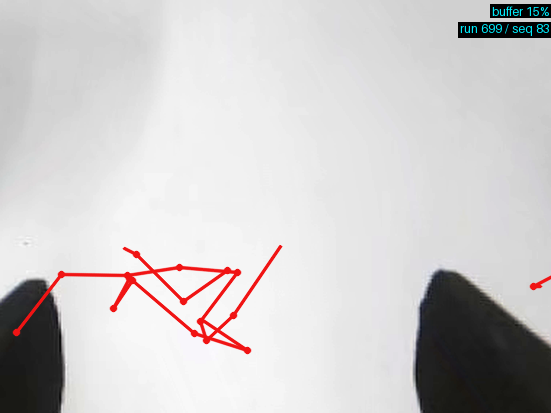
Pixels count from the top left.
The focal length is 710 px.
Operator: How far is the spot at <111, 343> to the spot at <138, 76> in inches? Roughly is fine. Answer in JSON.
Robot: {"answer_in": 7}
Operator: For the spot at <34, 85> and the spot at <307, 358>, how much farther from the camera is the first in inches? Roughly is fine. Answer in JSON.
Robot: {"answer_in": 4}
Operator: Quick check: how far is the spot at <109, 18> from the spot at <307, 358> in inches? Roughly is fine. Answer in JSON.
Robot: {"answer_in": 11}
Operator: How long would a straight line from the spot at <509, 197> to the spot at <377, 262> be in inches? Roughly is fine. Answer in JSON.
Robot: {"answer_in": 4}
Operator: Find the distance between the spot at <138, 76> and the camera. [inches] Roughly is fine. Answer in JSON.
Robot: {"answer_in": 18}
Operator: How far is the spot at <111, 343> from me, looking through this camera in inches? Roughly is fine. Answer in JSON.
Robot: {"answer_in": 14}
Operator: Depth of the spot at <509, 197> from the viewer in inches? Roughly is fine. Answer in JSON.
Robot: {"answer_in": 16}
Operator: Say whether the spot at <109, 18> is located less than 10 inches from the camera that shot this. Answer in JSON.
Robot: {"answer": false}
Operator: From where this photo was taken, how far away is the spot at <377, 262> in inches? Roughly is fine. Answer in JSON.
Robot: {"answer_in": 15}
